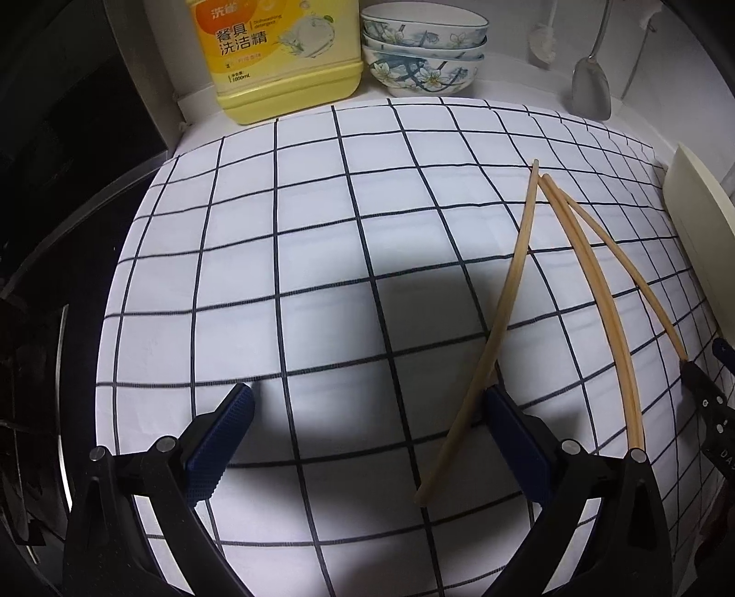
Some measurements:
Q1. Which is the more distant of the point at (381, 218) and the point at (472, 390)?
Options: the point at (381, 218) | the point at (472, 390)
A1. the point at (381, 218)

Q2. Looking at this photo, what's the depth of the point at (372, 297)?
Options: 13.2 centimeters | 8.6 centimeters | 20.2 centimeters
A2. 13.2 centimeters

Q3. How far back from the point at (203, 201) is the point at (481, 91) along the optical axis?
Options: 4.9 centimeters | 8.2 centimeters
A3. 8.2 centimeters

